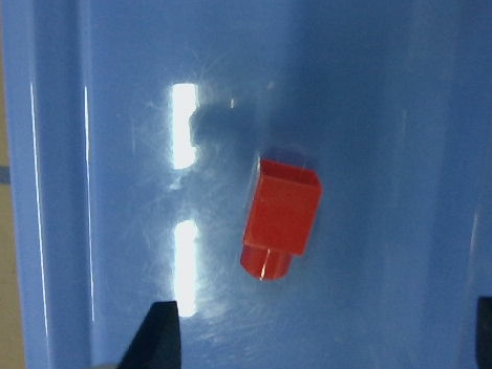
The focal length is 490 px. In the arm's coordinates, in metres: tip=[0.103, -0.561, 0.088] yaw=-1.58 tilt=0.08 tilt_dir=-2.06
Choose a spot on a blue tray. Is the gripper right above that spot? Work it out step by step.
Blue tray: pixel (421, 145)
Going straight down, the gripper lands at: (302, 230)
Error right in the image ≈ 0.067 m
Error up in the image ≈ 0.036 m
Image right, in the arm's axes = (cos(yaw), sin(yaw)) = (cos(-1.58), sin(-1.58)) = (-0.009, -1.000)
Image up, in the arm's axes = (-sin(yaw), cos(yaw)) = (1.000, -0.009)
Move = error right × image right + error up × image up = 0.067 × (-0.009, -1.000) + 0.036 × (1.000, -0.009) = (0.035, -0.067) m
Target = tip + move = (0.103, -0.561) + (0.035, -0.067) = (0.138, -0.628) m
Distance to move = √(0.035² + (-0.067)²) = 0.076 m
Lined up (within 0.02 m)? 0.076 ≥ 0.02, so no
